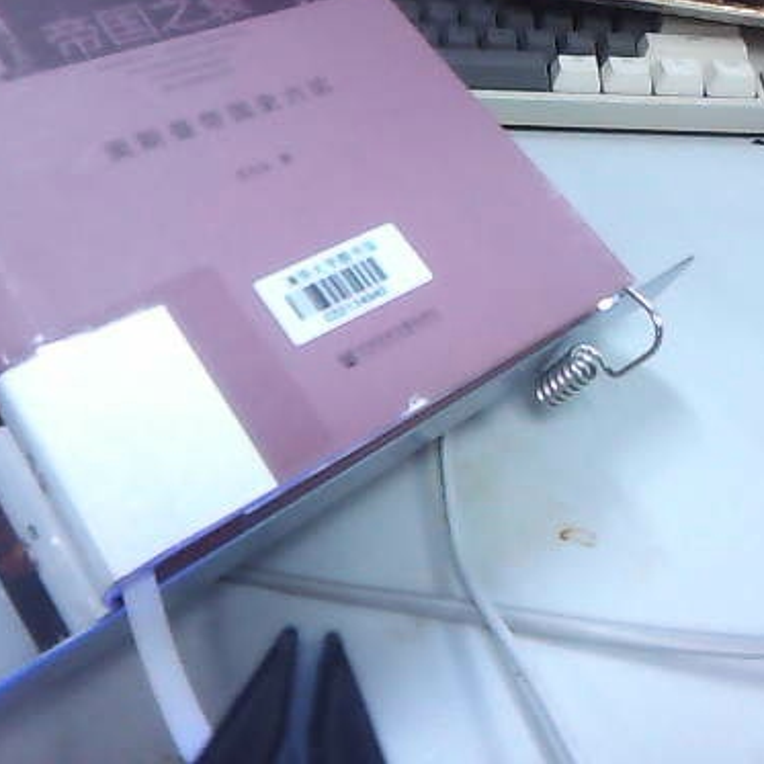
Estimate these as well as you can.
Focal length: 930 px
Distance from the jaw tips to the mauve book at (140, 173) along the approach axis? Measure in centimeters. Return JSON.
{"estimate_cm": 13.5}
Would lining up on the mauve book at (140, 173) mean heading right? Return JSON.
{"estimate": false}
